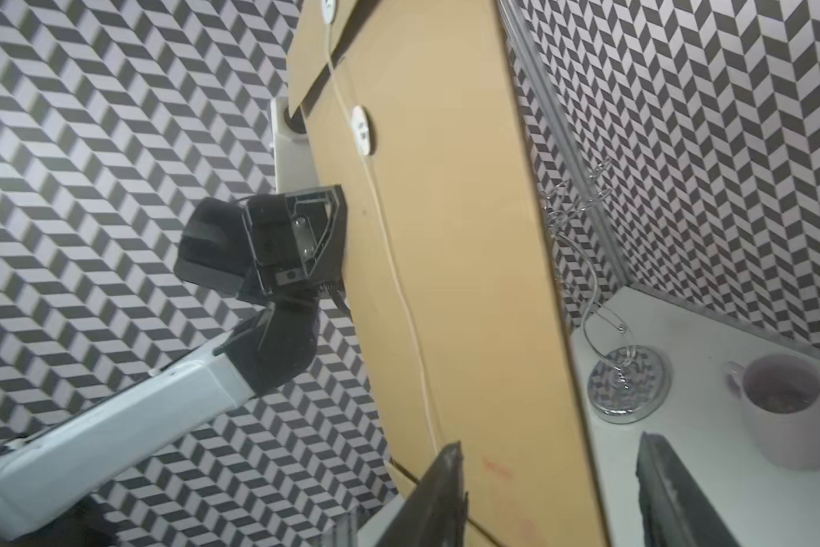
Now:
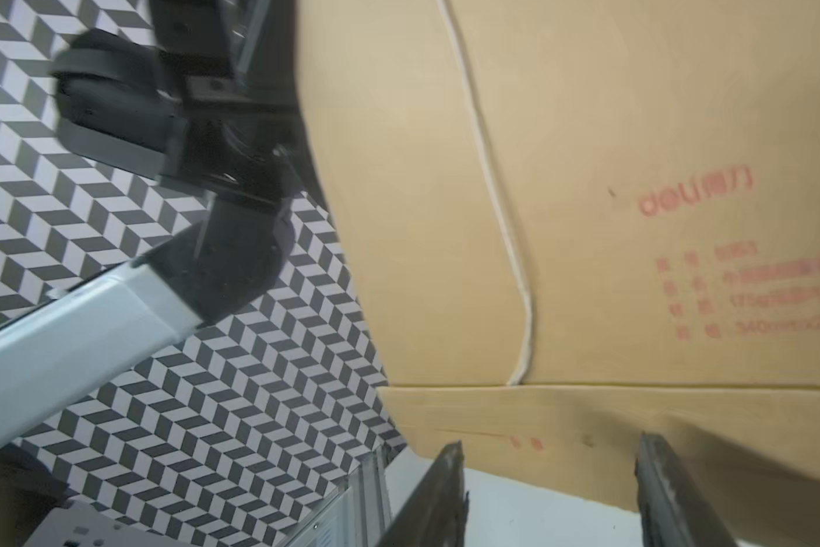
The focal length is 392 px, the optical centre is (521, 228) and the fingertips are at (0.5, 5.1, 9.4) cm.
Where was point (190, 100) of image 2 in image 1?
[276, 285]
